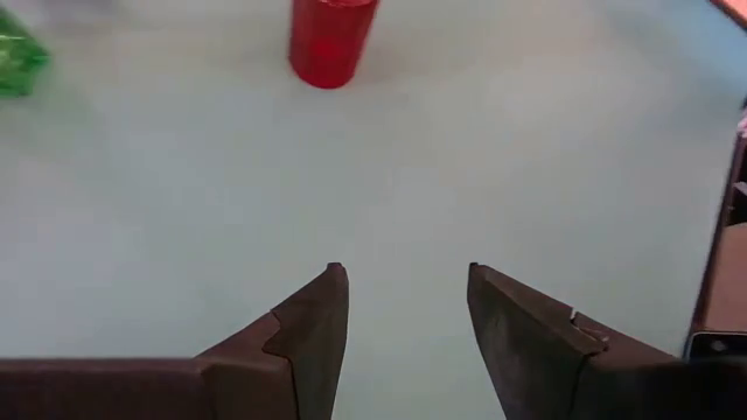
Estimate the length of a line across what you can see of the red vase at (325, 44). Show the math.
True span ≈ 5.5 cm
Edges: (290, 44), (363, 44)
Apparent span = 363 - 290 = 73 px
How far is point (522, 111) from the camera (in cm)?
36.4
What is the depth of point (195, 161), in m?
0.263
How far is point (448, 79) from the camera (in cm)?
35.2
